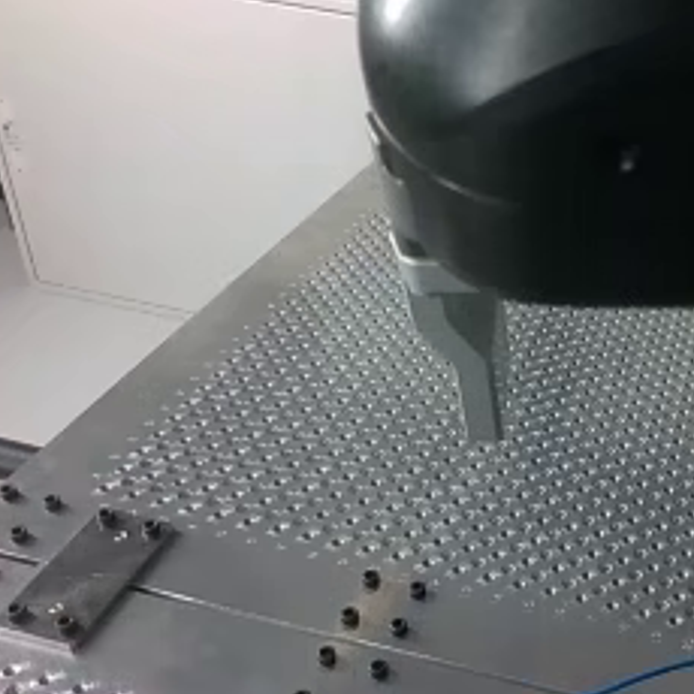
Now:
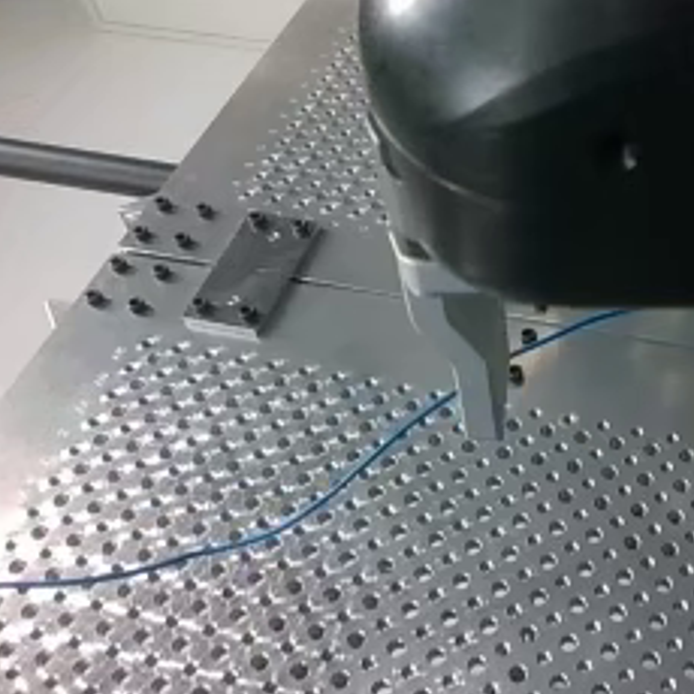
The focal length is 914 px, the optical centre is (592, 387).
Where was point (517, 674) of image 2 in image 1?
out of view
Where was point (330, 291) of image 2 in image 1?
[169, 603]
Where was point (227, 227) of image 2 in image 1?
[73, 523]
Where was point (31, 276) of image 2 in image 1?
out of view
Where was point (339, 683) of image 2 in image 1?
out of view
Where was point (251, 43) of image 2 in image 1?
[184, 315]
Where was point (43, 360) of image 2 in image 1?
out of view
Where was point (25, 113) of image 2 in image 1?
out of view
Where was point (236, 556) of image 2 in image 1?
out of view
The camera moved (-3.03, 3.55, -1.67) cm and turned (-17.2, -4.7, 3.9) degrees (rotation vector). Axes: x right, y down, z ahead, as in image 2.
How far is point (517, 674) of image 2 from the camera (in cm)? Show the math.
Match in image 1: out of view, so can't triangulate
Depth ≈ 43.4 cm
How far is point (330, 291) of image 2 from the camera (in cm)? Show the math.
Match in image 1: (169, 603)
Lens distortion: small
With the camera's turn undone = (169, 603) rotated by (17.2, 4.7, -3.9) degrees = (273, 346)
Shift in x = 273 − 330 = -57 px
Pixels from centre = 273 − 592 = -319 px
Depth = (focal length × move right − pixels from centre × move ahead) ÷ shift = (914 × (-3.03) − (-319) × (-1.67)) ÷ (-57) = (-2769.42 − 532.73) ÷ (-57) = -3302.15 ÷ (-57) = 57.9 cm
